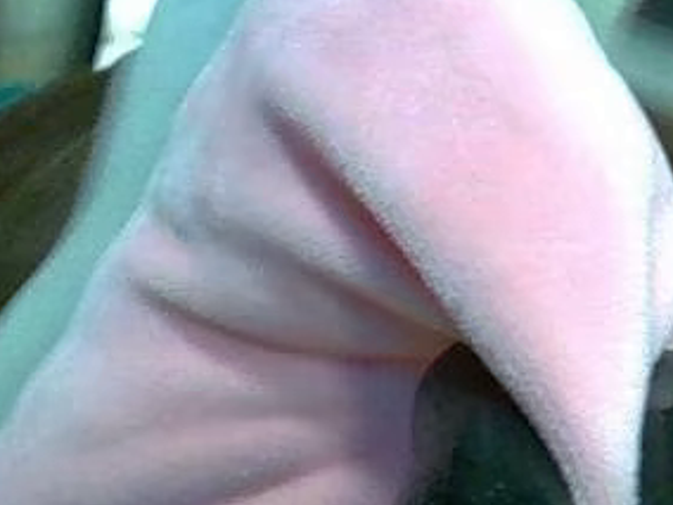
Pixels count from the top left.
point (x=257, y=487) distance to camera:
115 mm.
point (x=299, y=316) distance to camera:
107 mm.
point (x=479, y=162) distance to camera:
85 mm.
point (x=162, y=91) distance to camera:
538 mm.
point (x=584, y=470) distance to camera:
65 mm.
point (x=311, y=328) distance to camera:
107 mm.
